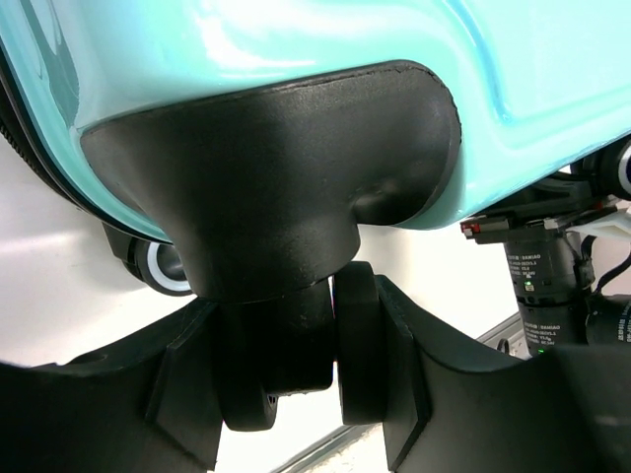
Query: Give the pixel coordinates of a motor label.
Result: (533,268)
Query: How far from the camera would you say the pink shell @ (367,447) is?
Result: There isn't a pink shell in this view.
